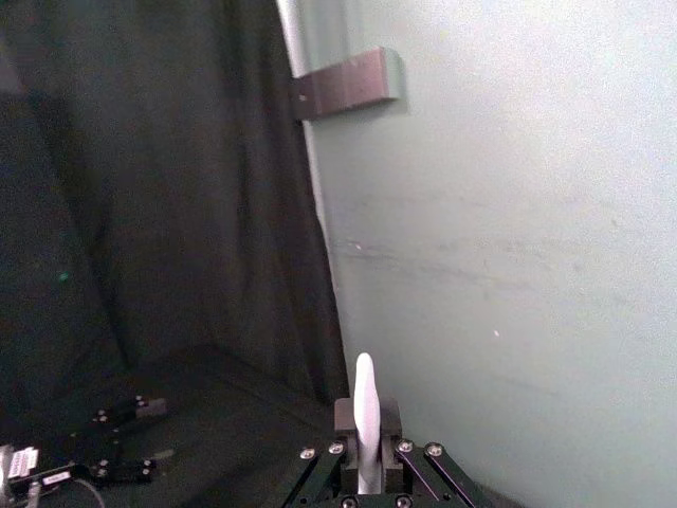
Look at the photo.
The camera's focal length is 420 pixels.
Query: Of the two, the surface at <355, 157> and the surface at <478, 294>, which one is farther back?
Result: surface at <355, 157>
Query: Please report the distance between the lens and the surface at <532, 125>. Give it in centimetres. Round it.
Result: 63
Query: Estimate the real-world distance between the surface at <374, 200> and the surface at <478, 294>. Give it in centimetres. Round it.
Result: 29
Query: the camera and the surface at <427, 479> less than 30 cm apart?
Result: Yep
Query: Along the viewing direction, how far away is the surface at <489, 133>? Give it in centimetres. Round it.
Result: 68
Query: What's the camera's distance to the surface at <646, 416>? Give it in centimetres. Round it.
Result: 62
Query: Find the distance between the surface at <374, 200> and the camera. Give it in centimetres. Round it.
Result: 89
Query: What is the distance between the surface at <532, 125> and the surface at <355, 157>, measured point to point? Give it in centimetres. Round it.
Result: 37
